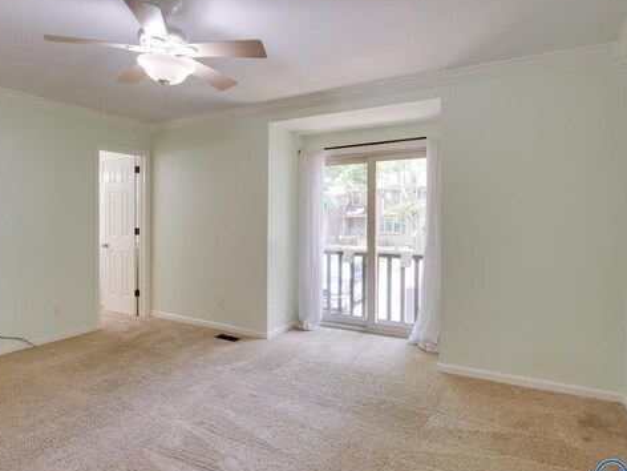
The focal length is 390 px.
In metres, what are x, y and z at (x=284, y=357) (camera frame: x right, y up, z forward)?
(-0.27, -1.12, 3.67)

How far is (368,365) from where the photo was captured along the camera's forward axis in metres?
3.52

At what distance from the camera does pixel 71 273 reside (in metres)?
4.14

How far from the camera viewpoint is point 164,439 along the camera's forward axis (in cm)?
231

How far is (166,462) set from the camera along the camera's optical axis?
2104mm

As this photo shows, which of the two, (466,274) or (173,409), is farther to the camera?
(466,274)

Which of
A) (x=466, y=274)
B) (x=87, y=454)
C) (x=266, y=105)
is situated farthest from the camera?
(x=266, y=105)

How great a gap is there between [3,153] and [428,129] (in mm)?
4089

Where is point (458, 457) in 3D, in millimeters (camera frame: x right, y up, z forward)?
(780, -1191, 2206)

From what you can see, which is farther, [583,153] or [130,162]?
[130,162]

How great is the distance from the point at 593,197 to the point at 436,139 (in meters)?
1.46

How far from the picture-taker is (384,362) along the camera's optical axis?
359 cm

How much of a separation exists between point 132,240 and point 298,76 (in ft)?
10.3

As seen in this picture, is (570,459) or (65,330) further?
(65,330)

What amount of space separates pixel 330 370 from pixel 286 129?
8.49 feet

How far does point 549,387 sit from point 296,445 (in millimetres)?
1964

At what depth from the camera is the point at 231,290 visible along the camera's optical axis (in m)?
4.40

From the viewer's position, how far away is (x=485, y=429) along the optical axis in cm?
248

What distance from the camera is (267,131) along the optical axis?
13.5ft

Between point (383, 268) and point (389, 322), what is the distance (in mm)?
604

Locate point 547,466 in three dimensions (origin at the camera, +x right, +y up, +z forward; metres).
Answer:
(1.21, -1.19, 2.13)

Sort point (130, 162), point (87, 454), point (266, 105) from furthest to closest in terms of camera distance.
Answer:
1. point (130, 162)
2. point (266, 105)
3. point (87, 454)

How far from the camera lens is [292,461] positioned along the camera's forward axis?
7.03ft
